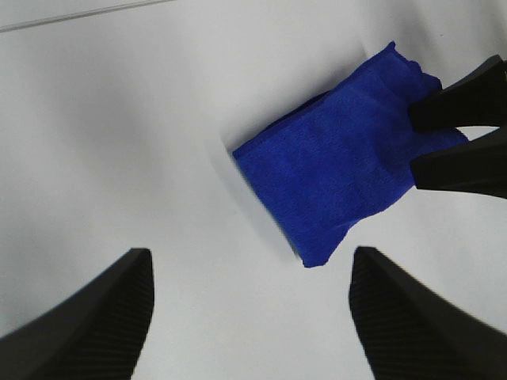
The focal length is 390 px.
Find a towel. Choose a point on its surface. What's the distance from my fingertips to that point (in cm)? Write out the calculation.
Where the fingertips would meet: pixel (251, 275), depth ≈ 12.1 cm
Towel: pixel (341, 182), depth ≈ 30.0 cm
Ahead = object depth − fingertip depth = 30.0 − 12.1 = 17.9 cm
Right of the fingertips ≈ 6.8 cm
Down from the fingertips ≈ -2.4 cm
Straight-line distance = √(ahead² + right² + down²) = √(17.9² + 6.8² + (-2.4)²) = 19.3 cm
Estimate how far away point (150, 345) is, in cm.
26.1
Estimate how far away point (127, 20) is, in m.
0.281
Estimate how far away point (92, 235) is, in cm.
25.6
